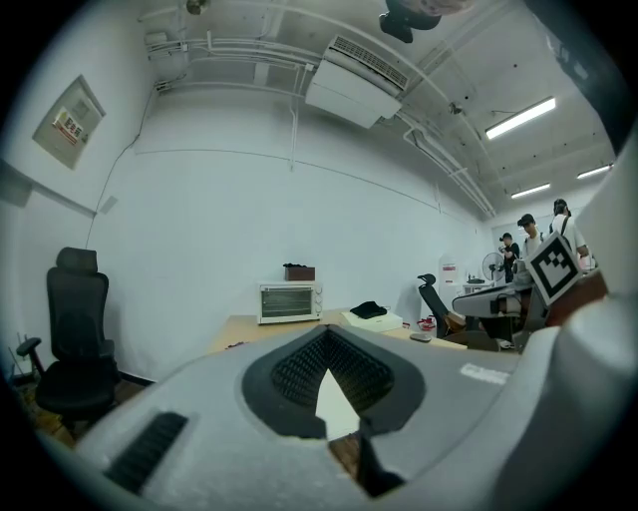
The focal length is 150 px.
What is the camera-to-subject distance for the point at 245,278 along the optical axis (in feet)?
3.40

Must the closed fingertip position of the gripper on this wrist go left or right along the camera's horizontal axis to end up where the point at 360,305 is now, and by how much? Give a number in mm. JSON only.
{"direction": "right", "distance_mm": 227}

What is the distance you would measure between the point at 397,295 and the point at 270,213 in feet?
5.13

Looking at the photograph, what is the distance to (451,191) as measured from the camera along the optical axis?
261.7 cm

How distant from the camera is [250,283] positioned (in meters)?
1.05

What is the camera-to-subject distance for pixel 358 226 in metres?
1.47

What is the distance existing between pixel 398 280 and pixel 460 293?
1233 millimetres

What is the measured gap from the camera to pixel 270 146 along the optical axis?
1214 millimetres

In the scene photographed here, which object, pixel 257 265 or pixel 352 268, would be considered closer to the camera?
pixel 257 265

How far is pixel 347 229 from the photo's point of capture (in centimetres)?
141.9

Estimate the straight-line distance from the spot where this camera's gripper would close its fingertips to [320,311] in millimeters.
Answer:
910

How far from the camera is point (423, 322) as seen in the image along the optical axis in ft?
4.40

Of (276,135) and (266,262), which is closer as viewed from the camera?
(266,262)

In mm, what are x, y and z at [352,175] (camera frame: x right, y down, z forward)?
(317, -856, 1529)

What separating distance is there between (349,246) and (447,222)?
2.28 meters

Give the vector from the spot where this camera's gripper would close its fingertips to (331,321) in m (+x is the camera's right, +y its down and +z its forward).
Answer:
(0.045, 0.402, 0.834)

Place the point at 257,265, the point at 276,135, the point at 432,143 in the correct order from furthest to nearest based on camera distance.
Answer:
the point at 432,143 > the point at 276,135 > the point at 257,265

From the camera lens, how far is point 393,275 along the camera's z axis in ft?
5.20

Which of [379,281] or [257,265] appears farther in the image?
[379,281]

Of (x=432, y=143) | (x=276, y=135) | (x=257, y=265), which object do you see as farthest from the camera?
(x=432, y=143)

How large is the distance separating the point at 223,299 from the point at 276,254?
1.733ft

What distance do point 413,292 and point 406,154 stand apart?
2.19 m

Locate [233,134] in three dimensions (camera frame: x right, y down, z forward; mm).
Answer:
(-851, -1131, 1084)

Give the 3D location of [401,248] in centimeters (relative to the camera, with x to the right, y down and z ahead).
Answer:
(93.0, -6.1, 168.4)

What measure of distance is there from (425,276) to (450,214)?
6.379ft

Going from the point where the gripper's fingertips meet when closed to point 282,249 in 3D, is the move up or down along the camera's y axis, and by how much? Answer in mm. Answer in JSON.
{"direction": "up", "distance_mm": 86}

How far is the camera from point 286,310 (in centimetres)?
88.4
